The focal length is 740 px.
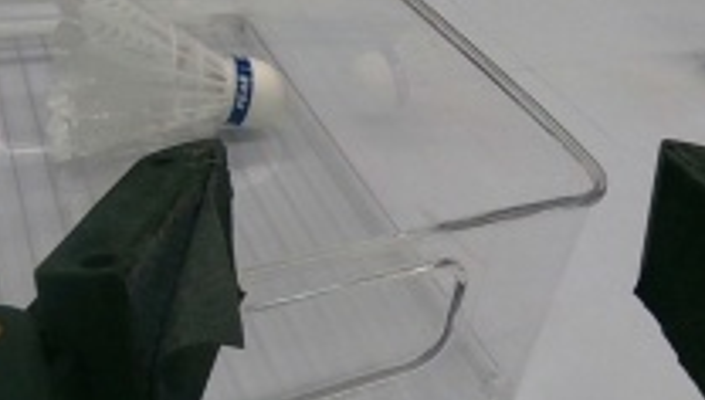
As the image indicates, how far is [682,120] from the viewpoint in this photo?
0.346 m

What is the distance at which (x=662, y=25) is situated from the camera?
1.430ft

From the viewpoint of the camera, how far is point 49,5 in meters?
0.362

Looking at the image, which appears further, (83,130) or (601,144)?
(601,144)

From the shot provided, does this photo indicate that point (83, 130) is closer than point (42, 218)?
No

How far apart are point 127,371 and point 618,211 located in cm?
24.0

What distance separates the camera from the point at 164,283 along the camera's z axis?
0.085 meters

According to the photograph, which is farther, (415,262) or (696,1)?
(696,1)

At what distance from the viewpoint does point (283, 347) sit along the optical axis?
0.470 ft

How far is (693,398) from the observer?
21.0 centimetres

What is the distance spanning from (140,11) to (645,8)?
0.324 m

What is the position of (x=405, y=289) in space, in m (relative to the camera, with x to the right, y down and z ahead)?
(0.011, 0.018, 0.147)

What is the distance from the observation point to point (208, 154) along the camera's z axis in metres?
0.106

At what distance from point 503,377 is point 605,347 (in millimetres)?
55

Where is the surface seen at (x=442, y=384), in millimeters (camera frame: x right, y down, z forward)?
(22, 45, 175)

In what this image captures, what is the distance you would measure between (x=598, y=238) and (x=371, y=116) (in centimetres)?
9.5

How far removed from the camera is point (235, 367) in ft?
0.463
